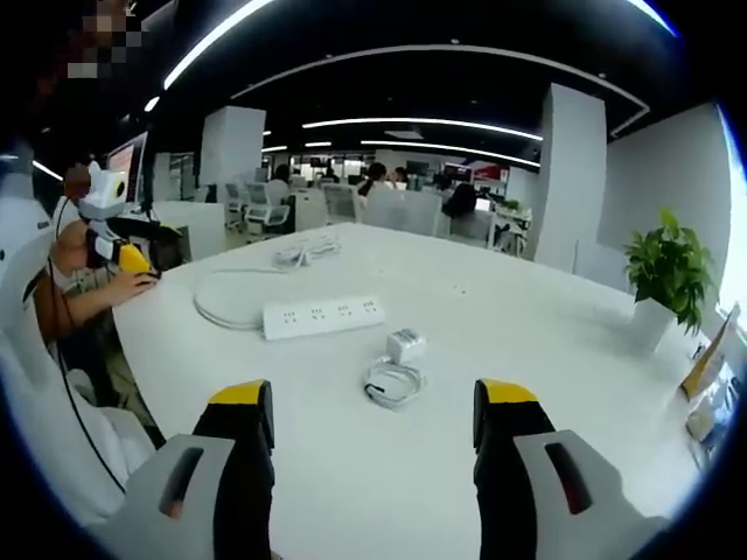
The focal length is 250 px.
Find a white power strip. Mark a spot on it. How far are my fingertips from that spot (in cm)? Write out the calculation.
Where the fingertips would meet: at (393, 379), depth ~ 12.8 cm
White power strip: at (309, 317), depth ~ 37.0 cm
Ahead = object depth - fingertip depth = 37.0 - 12.8 = 24.2 cm
Right of the fingertips ~ -10.9 cm
Down from the fingertips ~ 0.5 cm
Distance = sqrt(ahead**2 + right**2 + down**2) = sqrt(24.2**2 + (-10.9)**2 + 0.5**2) = 26.5 cm
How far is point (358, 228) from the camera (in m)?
1.184
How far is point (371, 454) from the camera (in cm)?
19.6
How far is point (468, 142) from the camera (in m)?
4.275
